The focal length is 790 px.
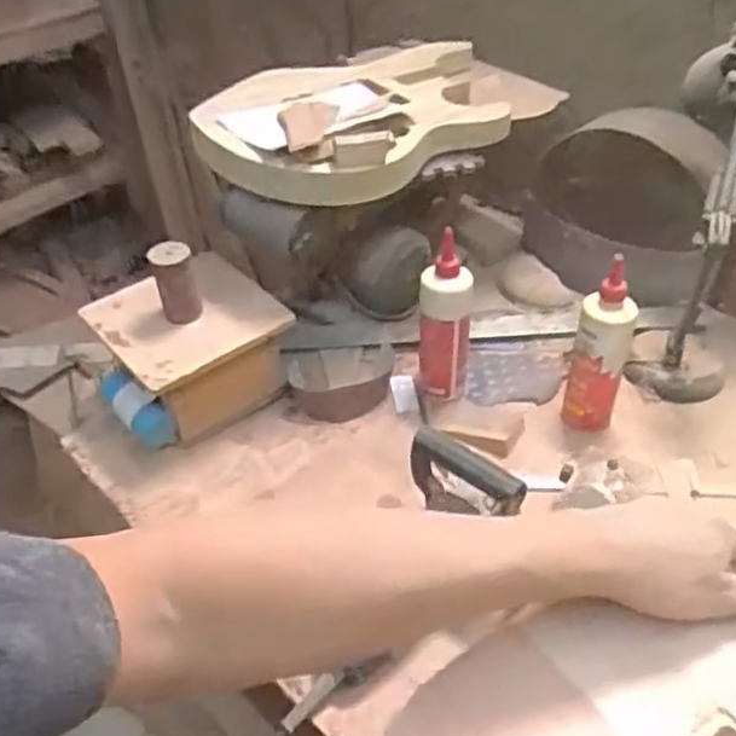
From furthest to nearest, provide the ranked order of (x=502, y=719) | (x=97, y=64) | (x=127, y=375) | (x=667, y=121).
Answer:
(x=97, y=64), (x=667, y=121), (x=127, y=375), (x=502, y=719)

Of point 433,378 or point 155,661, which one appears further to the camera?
point 433,378

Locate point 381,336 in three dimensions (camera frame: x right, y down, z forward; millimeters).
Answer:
(20, -45, 1140)

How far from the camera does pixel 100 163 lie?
1.870 meters

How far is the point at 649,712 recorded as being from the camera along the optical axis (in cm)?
40.5

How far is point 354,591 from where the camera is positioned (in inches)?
13.69

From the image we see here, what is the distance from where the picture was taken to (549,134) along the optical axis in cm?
133.1

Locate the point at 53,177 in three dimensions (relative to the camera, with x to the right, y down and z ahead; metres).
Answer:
(-0.705, -0.427, 1.842)

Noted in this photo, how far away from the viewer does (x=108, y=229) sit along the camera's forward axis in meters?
1.955

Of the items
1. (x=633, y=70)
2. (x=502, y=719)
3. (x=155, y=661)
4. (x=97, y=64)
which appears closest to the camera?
(x=155, y=661)

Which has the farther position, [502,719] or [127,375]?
[127,375]

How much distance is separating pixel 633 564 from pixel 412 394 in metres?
0.703

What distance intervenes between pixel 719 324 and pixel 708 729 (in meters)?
0.878

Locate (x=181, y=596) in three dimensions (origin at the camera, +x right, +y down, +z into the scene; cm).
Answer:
(-7.8, 9.6, 33.2)

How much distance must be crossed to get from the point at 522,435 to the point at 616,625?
0.582 metres

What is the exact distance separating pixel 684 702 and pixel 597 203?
1150mm

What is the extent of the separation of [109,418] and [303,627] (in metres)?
0.782

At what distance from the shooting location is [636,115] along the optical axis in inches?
45.65

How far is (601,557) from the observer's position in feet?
1.301

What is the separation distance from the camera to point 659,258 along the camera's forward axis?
1134 mm

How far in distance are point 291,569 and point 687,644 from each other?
0.244m

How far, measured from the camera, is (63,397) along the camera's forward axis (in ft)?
5.091

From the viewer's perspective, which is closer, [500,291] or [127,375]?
[127,375]
